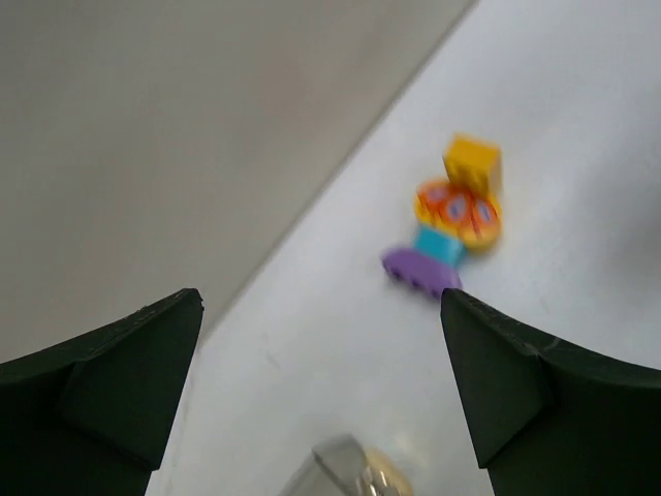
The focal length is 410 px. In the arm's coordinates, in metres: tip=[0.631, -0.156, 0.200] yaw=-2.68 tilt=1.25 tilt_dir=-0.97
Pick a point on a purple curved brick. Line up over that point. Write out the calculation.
Purple curved brick: pixel (428, 274)
Going straight down, the gripper lands at: (416, 344)
Gap right in the image ≈ 0.018 m
Gap up in the image ≈ 0.043 m
Image right, in the arm's axes = (cos(yaw), sin(yaw)) = (cos(-2.68), sin(-2.68)) = (-0.895, -0.445)
Image up, in the arm's axes = (-sin(yaw), cos(yaw)) = (0.445, -0.895)
Move = gap right × image right + gap up × image up = 0.018 × (-0.895, -0.445) + 0.043 × (0.445, -0.895) = (0.003, -0.046) m
New position = tip + move = (0.631, -0.156) + (0.003, -0.046) = (0.634, -0.202) m
Distance to move = √(0.003² + (-0.046)²) = 0.046 m
Lined up before the move (within 0.02 m)? 0.046 ≥ 0.02, so no
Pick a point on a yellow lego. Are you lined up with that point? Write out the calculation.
Yellow lego: pixel (471, 159)
Going straight down, the gripper lands at: (416, 344)
Gap right in the image ≈ 0.057 m
Gap up in the image ≈ 0.104 m
Image right, in the arm's axes = (cos(yaw), sin(yaw)) = (cos(-2.68), sin(-2.68)) = (-0.895, -0.445)
Image up, in the arm's axes = (-sin(yaw), cos(yaw)) = (0.445, -0.895)
Move = gap right × image right + gap up × image up = 0.057 × (-0.895, -0.445) + 0.104 × (0.445, -0.895) = (-0.005, -0.118) m
New position = tip + move = (0.631, -0.156) + (-0.005, -0.118) = (0.626, -0.274) m
Distance to move = √((-0.005)² + (-0.118)²) = 0.118 m
Lined up (within 0.02 m)? 0.118 ≥ 0.02, so no
